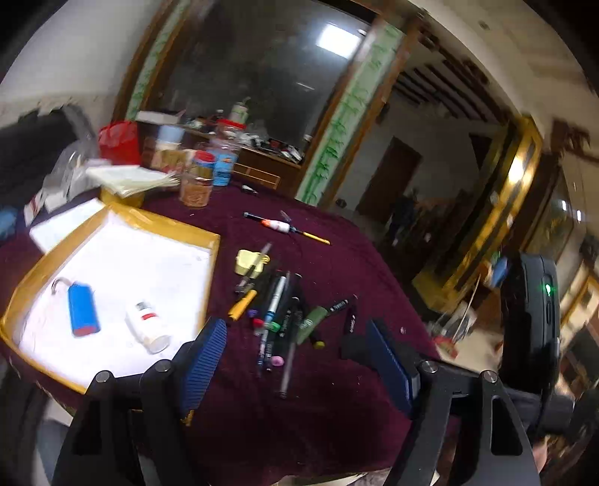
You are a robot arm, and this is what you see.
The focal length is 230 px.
Please tell me whether the maroon tablecloth at (337, 261) or the white bottle at (148, 327) is farther from the camera. Return JSON. -> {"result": "maroon tablecloth"}
Please tell me whether the float-like stick at (279, 225) or the red basket at (119, 142) is farther from the camera. Return JSON. -> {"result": "red basket"}
Please tell me whether the yellow-rimmed white tray at (210, 239) or the green marker at (312, 323) is farther from the camera. Return JSON. -> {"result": "yellow-rimmed white tray"}
Please tell me whether point (295, 83) or point (309, 264) is farther from the camera. Return JSON. -> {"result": "point (295, 83)"}
Please tell me whether point (398, 97) or point (292, 210) is farther from the camera. Return JSON. -> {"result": "point (398, 97)"}
Please tell me whether point (218, 87) or point (383, 360) is farther from the camera. Return JSON. -> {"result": "point (218, 87)"}
